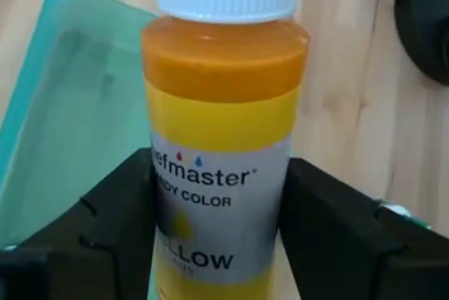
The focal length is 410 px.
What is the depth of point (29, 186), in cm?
31.8
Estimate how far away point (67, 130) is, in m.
0.34
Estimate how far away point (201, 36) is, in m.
0.07
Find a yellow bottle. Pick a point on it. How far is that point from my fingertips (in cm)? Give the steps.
Where the fingertips would meet: pixel (221, 170), depth ≈ 11.0 cm
Yellow bottle: pixel (223, 48), depth ≈ 7.1 cm
Forward = object depth - fingertip depth = 7.1 - 11.0 = -3.9 cm
Right of the fingertips ≈ -0.3 cm
Down from the fingertips ≈ -2.8 cm
Total distance = sqrt(forward^2 + right^2 + down^2) = sqrt((-3.9)^2 + (-0.3)^2 + (-2.8)^2) = 4.8 cm
